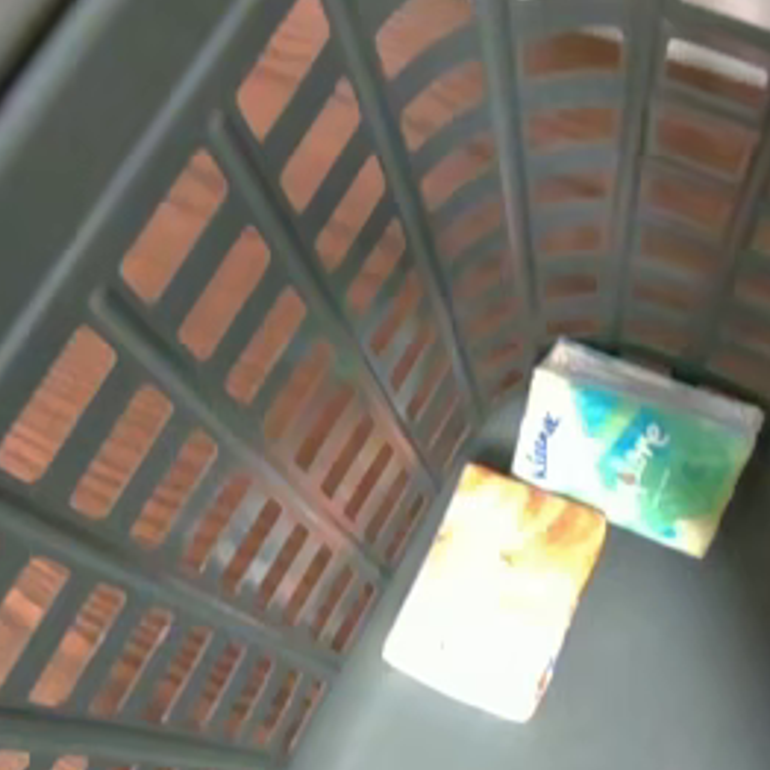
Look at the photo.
Measure the width of the green packet @ column 633, row 439 from the image. Report lengths in mm. No need to be exact.
50 millimeters
How long is the green packet @ column 633, row 439, measured along its longest visible side? Report lengths in mm. No need to be exact.
70 millimeters
